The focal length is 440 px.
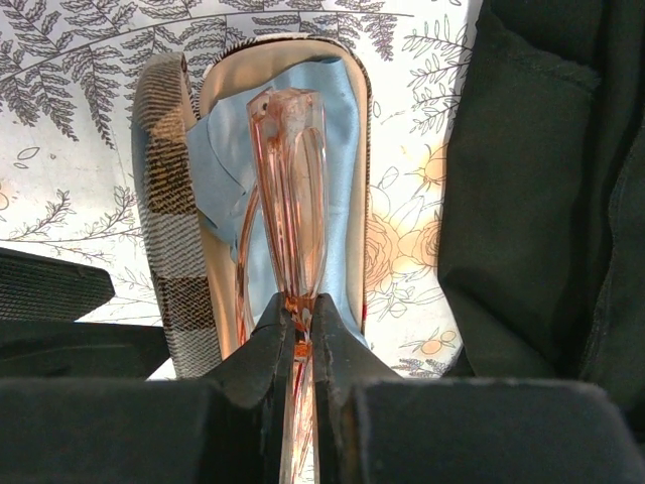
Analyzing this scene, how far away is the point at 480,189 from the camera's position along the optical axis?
189mm

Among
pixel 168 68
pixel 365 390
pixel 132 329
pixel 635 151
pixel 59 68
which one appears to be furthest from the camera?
pixel 635 151

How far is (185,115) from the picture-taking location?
0.092 m

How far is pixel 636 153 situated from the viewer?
170 mm

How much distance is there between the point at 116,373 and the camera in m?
0.116

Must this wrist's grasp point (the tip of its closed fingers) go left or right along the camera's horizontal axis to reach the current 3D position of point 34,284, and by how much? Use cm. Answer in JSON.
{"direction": "left", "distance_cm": 7.9}

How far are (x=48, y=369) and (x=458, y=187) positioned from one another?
160 millimetres

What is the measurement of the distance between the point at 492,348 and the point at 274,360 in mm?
174

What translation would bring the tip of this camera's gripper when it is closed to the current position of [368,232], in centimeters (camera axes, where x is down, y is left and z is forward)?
(-2.4, -2.7, 5.0)

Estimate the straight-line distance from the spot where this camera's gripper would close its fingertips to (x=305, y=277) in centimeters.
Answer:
3.4

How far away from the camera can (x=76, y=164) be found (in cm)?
16.3

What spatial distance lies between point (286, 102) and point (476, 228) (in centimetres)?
12.5

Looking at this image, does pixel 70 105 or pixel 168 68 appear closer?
pixel 168 68

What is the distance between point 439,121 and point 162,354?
0.135 metres

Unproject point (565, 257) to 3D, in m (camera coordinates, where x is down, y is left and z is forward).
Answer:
(0.007, -0.115, 0.209)

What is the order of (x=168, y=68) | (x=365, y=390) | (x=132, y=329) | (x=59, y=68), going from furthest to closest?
(x=59, y=68)
(x=132, y=329)
(x=168, y=68)
(x=365, y=390)

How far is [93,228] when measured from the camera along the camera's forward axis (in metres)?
0.177

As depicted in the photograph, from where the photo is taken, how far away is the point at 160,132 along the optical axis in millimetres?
88

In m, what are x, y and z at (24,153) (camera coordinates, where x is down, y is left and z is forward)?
(-0.033, 0.111, 0.158)

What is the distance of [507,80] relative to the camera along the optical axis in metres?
0.158

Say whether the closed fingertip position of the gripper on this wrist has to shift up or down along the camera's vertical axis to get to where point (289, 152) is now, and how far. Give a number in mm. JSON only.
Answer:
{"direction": "up", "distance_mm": 41}

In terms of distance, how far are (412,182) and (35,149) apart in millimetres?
149

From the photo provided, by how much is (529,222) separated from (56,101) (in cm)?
19.8

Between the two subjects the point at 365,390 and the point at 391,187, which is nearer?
the point at 365,390

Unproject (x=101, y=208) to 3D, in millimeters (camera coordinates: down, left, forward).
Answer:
(-14, 90, 173)

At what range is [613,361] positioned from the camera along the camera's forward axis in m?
0.208

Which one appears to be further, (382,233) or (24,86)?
(382,233)
